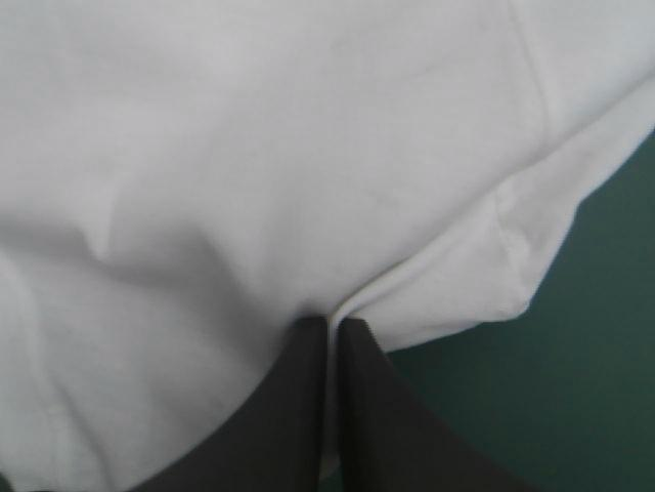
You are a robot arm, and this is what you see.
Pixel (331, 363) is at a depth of 11.4 cm.
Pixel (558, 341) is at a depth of 15.5 cm.
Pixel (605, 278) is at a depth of 15.2 cm.
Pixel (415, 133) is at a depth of 12.4 cm.
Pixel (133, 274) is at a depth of 13.6 cm.
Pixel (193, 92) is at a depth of 12.9 cm.
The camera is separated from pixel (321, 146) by 12.7 cm.
